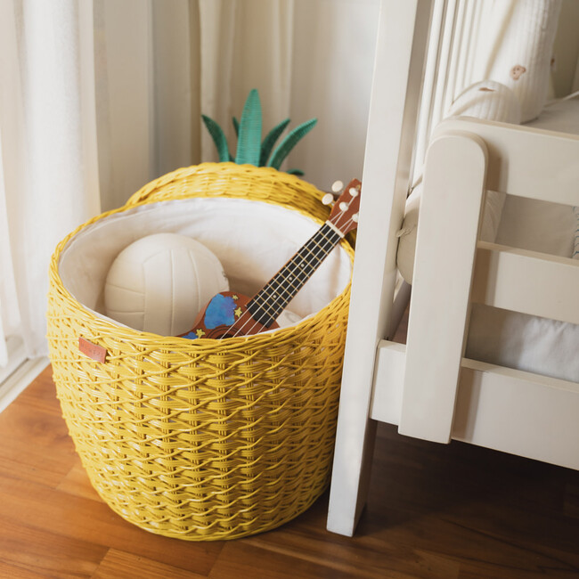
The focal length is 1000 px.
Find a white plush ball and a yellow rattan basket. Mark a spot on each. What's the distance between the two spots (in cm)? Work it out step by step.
White plush ball: at (162, 283), depth ≈ 165.6 cm
Yellow rattan basket: at (203, 395), depth ≈ 141.5 cm
Gap across the image ≈ 18.3 cm
Depth gap = 165.6 - 141.5 = 24.1 cm
Distance = √(gap across the image² + depth gap²) = √(18.3² + 24.1²) = 30.3 cm
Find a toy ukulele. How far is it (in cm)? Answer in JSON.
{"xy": [283, 282], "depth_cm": 161.7}
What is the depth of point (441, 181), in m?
1.288
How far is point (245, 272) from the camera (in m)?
1.852
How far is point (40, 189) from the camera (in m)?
1.862
